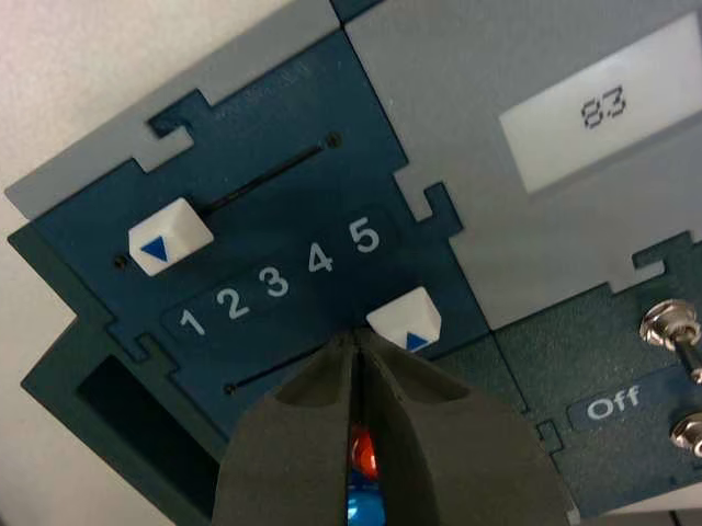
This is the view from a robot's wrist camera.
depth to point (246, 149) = 12.1 centimetres
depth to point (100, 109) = 19.6 centimetres
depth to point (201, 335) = 14.6 centimetres
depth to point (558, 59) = 11.7 centimetres
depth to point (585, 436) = 17.5 centimetres
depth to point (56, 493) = 30.4 centimetres
